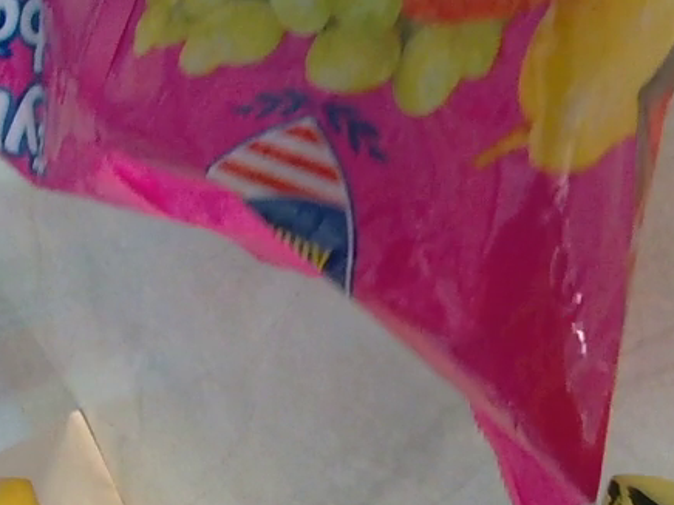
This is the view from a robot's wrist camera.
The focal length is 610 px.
Prompt: Using depth, how far is the point at column 582, row 105 from the point at column 523, row 318?
[A] 0.7 inches [B] 1.1 inches [C] 1.9 inches [D] 0.4 inches
Response: B

Prompt: Please tell me the depth of the point at column 76, row 410 as seen from the camera.
[A] 8.7 inches [B] 4.8 inches [C] 15.6 inches [D] 28.0 inches
Response: C

Prompt: Is the gap between the camera and the pink packet at column 410, row 108 smaller than 2 inches?
[A] Yes [B] No
Response: B

Prompt: The point at column 620, row 436 and the point at column 289, row 223: which one is nearer to the camera?
[A] the point at column 620, row 436 [B] the point at column 289, row 223
Response: B

Prompt: depth from camera for the point at column 340, row 440
[A] 16.9 inches [B] 7.8 inches
Response: B

